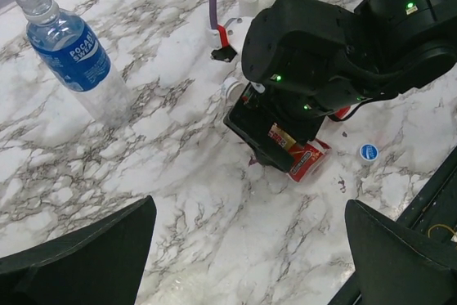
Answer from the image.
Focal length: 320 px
Numbering them 1 and 2 from the left in this photo, which gets number 1, the bottle at (60, 37) or the round blue-white cap at (369, 153)?
Answer:
The bottle
Sideways bump of the bottle at (60, 37) with the gripper: trailing edge is right or left, camera view?
Answer:
Right
Scanning this image right to left, as in Arabic, would you reach the round blue-white cap at (369, 153) before or after the centre?
Answer:
Before
